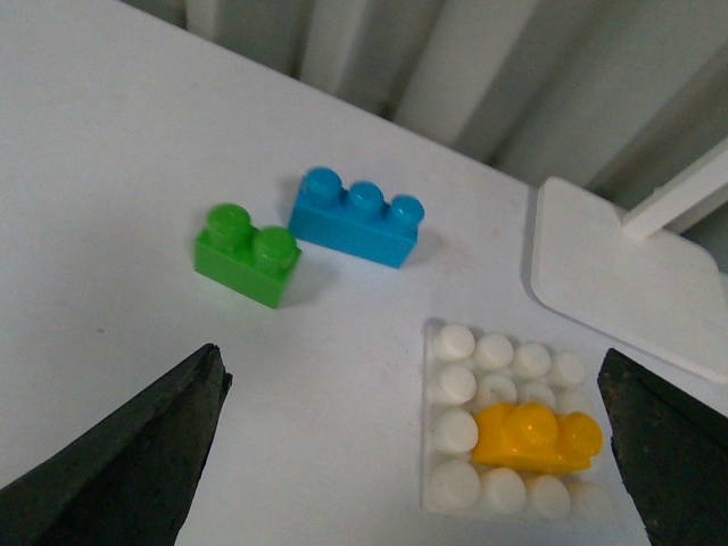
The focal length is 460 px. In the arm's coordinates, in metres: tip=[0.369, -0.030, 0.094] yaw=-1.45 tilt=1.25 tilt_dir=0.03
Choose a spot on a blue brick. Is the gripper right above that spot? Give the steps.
Blue brick: pixel (353, 221)
Spot straight below the gripper: (274, 540)
Offset right in the image ≈ 0.020 m
Offset up in the image ≈ 0.192 m
Image right, in the arm's axes = (cos(yaw), sin(yaw)) = (cos(-1.45), sin(-1.45)) = (0.121, -0.993)
Image up, in the arm's axes = (-sin(yaw), cos(yaw)) = (0.993, 0.121)
Move = offset right × image right + offset up × image up = 0.020 × (0.121, -0.993) + 0.192 × (0.993, 0.121) = (0.193, 0.003) m
Goal = tip + move = (0.369, -0.030) + (0.193, 0.003) = (0.562, -0.027) m
Distance to move = √(0.193² + 0.003²) = 0.193 m
Lined up (within 0.02 m)? 0.193 ≥ 0.02, so no
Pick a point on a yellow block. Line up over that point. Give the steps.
Yellow block: pixel (529, 438)
Spot straight below the gripper: (274, 540)
Offset right in the image ≈ 0.129 m
Offset up in the image ≈ 0.047 m
Image right, in the arm's axes = (cos(yaw), sin(yaw)) = (cos(-1.45), sin(-1.45)) = (0.121, -0.993)
Image up, in the arm's axes = (-sin(yaw), cos(yaw)) = (0.993, 0.121)
Move = offset right × image right + offset up × image up = 0.129 × (0.121, -0.993) + 0.047 × (0.993, 0.121) = (0.062, -0.122) m
Goal = tip + move = (0.369, -0.030) + (0.062, -0.122) = (0.431, -0.152) m
Distance to move = √(0.062² + (-0.122)²) = 0.137 m
Lined up before moving (within 0.02 m)? 0.137 ≥ 0.02, so no
